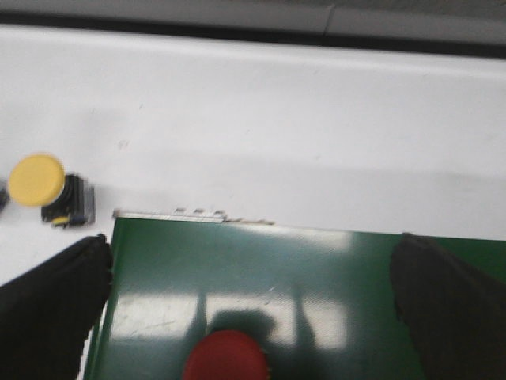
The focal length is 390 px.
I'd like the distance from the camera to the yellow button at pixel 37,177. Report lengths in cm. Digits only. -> 26.7
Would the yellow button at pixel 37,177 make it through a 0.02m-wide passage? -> No
